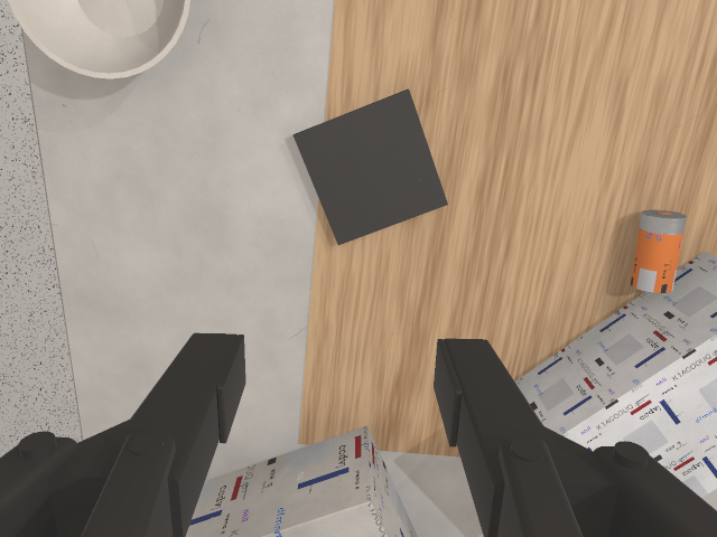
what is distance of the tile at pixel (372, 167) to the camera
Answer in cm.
35.9 cm
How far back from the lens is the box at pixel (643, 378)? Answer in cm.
33.3 cm
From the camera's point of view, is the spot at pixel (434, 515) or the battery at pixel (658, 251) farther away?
the spot at pixel (434, 515)
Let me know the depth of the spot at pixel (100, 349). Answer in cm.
40.6 cm
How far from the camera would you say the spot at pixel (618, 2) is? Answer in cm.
33.7 cm
